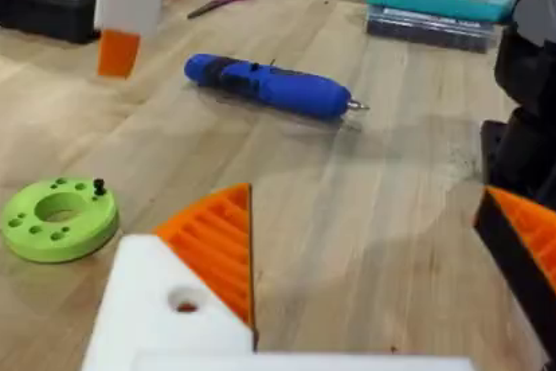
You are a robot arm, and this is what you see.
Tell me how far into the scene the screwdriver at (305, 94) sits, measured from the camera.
55 cm.
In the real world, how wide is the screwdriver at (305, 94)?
4 cm.
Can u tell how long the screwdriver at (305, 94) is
23 cm.
